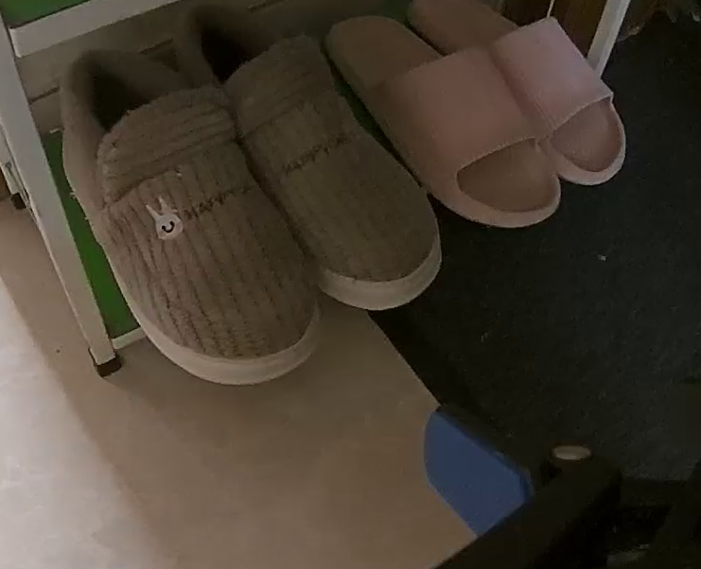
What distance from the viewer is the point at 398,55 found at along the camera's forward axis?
1.951 feet

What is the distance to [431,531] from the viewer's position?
43.8 cm

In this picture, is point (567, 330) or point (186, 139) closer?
point (186, 139)

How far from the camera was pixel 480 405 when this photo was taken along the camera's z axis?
0.487 m

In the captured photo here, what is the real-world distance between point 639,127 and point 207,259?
49.2cm

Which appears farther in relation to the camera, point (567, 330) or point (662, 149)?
point (662, 149)

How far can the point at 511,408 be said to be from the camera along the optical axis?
19.20 inches

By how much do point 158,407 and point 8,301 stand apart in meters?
0.146

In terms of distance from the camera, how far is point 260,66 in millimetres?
410

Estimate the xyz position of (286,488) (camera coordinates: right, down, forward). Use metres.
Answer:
(-0.039, 0.132, 0.442)

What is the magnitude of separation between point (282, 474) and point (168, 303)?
137 mm

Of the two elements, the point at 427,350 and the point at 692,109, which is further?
the point at 692,109

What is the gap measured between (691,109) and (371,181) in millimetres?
476

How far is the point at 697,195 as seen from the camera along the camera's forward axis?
630mm

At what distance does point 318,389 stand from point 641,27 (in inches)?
24.23

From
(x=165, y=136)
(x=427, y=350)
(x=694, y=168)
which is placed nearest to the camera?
(x=165, y=136)

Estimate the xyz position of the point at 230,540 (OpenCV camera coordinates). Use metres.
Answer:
(-0.071, 0.162, 0.417)

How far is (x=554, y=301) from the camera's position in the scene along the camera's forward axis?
1.773ft

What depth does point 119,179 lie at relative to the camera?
390mm

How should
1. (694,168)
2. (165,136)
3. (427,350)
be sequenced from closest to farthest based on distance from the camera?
(165,136), (427,350), (694,168)

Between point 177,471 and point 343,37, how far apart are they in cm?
40.1

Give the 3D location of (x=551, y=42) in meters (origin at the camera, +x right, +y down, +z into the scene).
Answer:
(0.176, -0.200, 0.557)

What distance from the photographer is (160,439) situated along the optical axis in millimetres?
446
